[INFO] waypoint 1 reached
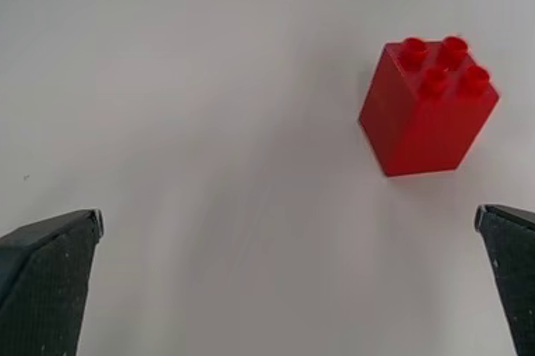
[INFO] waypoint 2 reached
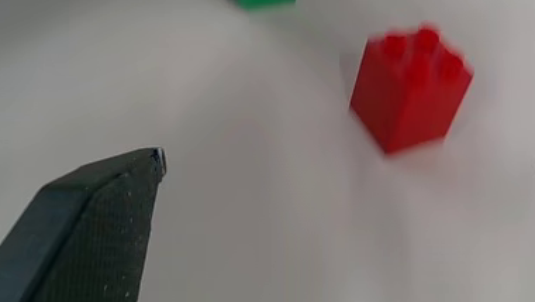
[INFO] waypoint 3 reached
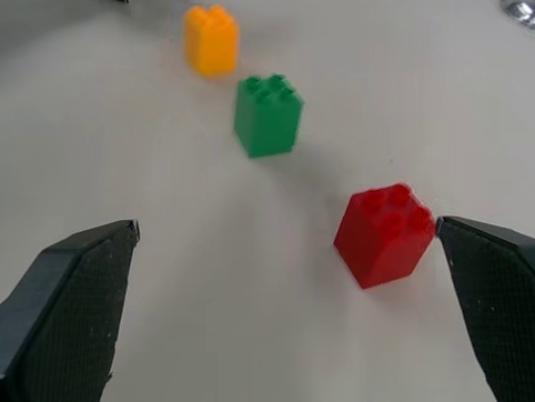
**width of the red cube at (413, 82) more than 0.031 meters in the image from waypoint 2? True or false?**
True

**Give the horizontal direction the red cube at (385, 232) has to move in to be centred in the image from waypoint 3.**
Left

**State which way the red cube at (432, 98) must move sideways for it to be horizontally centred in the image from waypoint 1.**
Left

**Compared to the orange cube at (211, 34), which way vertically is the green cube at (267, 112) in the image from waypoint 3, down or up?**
Down

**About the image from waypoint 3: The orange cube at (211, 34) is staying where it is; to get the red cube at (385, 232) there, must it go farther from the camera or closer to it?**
Farther

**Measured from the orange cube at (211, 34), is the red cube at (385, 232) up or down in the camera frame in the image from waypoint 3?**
Down

